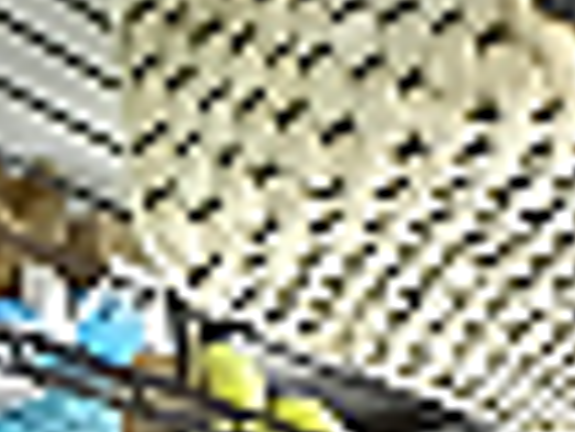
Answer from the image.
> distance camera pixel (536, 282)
0.389 m.
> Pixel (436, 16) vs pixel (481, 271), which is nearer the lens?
Pixel (436, 16).
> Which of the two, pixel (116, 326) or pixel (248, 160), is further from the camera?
Pixel (116, 326).
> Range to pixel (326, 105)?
0.311 m.
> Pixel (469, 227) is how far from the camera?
0.342 m.
